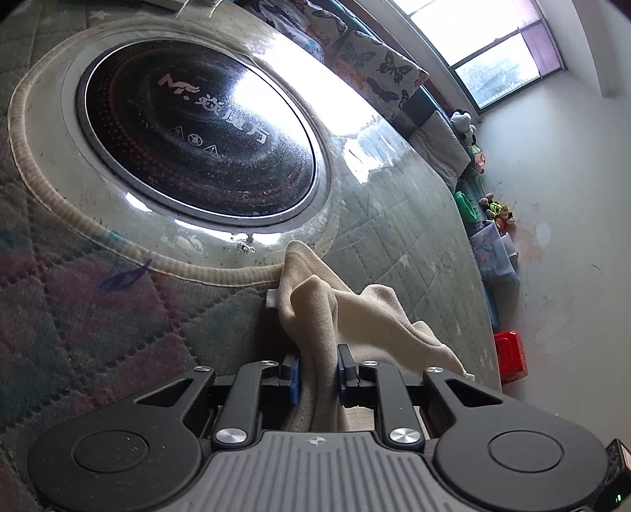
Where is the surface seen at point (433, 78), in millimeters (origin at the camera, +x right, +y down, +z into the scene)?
(1127, -1743, 2361)

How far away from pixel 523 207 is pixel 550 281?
699 millimetres

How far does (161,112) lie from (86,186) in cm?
9.2

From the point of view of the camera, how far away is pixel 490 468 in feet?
0.145

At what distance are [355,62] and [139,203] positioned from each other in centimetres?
192.2

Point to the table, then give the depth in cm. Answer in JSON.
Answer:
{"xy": [417, 237], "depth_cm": 40.2}

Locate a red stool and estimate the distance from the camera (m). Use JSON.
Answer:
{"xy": [511, 355], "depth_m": 1.453}

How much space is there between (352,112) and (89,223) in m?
0.438

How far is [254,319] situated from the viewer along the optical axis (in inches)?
6.56

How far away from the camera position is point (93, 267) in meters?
0.113

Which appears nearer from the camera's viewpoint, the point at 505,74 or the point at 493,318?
the point at 493,318

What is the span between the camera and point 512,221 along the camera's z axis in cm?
206.2

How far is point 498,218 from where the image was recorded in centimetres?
211.4

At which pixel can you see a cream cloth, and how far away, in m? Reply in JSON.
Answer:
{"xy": [317, 313], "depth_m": 0.141}

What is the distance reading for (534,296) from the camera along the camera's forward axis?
1752 mm

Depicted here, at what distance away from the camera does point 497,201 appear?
7.483 feet

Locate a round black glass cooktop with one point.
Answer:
(197,133)

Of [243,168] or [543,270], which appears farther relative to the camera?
[543,270]

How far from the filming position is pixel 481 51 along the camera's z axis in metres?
2.115

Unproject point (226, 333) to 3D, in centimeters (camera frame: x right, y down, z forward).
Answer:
(-4.8, 4.0, 15.0)
